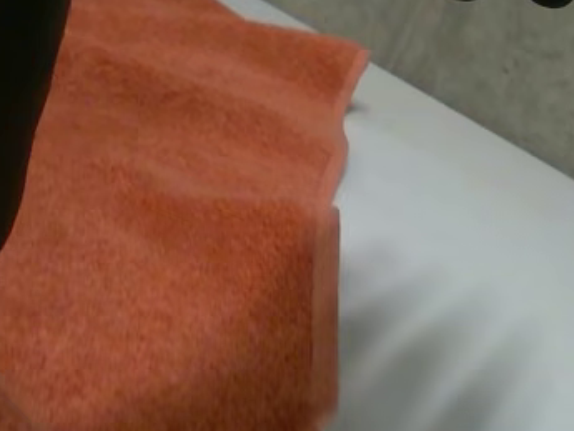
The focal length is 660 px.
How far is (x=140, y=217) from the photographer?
25.3cm

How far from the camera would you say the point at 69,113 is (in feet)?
1.009

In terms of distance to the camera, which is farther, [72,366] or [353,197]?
[353,197]

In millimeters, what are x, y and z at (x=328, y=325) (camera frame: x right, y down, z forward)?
(14, 37, 218)

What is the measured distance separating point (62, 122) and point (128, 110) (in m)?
0.036

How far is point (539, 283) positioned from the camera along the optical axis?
0.361 metres

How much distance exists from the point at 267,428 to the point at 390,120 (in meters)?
0.378

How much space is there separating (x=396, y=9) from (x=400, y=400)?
503 millimetres

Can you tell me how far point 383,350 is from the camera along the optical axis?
0.849 feet

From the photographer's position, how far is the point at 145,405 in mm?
179

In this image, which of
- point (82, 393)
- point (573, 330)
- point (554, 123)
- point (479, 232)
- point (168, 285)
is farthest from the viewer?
point (554, 123)

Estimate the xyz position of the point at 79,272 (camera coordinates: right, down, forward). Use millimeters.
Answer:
(-67, 19, 220)

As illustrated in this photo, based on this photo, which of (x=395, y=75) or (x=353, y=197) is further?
(x=395, y=75)

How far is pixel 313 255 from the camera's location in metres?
0.240

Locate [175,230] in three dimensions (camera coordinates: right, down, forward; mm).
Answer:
(-41, 6, 248)

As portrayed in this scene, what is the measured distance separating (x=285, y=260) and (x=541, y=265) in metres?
0.217

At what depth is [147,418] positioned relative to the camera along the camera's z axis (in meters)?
0.176

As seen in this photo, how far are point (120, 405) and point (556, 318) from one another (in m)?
0.241

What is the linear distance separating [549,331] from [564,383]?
0.038m

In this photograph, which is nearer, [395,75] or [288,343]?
[288,343]

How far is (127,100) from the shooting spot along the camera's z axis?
331 millimetres

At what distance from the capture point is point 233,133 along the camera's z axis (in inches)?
13.65

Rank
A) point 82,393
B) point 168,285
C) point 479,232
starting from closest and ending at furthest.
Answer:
point 82,393 → point 168,285 → point 479,232
